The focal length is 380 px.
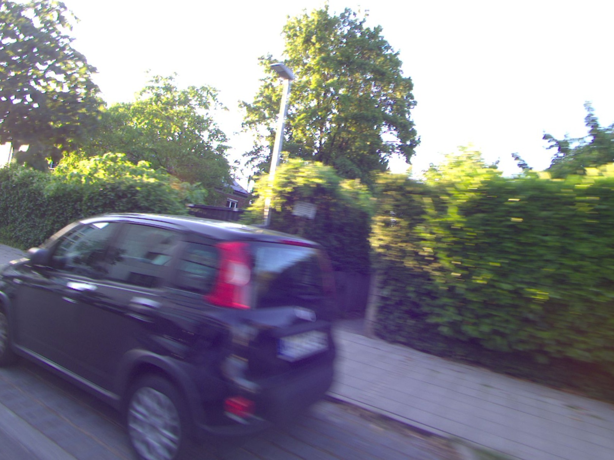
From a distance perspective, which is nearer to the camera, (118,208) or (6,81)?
(6,81)

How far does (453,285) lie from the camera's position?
5.32 m

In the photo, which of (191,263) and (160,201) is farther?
(160,201)

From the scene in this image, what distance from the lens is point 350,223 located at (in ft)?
27.3

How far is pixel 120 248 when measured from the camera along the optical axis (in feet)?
9.10

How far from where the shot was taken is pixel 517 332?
5051 millimetres

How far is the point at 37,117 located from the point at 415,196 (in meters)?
5.99

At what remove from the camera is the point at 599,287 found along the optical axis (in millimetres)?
4588

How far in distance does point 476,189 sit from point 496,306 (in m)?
1.61

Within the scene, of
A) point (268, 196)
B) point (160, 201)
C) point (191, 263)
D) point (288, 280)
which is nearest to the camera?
point (191, 263)

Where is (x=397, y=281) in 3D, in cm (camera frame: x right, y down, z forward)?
(147, 81, 617)

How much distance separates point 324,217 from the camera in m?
8.10

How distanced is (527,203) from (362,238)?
4.50 metres

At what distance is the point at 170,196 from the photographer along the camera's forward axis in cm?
1069

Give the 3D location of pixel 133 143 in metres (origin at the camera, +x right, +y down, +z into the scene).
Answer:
(-7.12, -3.42, 15.63)

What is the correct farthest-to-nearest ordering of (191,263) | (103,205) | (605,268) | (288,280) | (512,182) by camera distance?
1. (103,205)
2. (512,182)
3. (605,268)
4. (288,280)
5. (191,263)

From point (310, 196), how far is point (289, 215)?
0.87 metres

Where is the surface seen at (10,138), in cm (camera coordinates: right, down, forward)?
(-500, -147, 639)

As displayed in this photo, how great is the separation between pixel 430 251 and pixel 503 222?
40.7 inches

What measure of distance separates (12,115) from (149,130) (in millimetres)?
11079

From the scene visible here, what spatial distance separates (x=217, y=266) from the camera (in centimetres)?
232

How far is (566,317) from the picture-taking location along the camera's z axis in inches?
186

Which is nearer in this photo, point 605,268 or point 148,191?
point 605,268
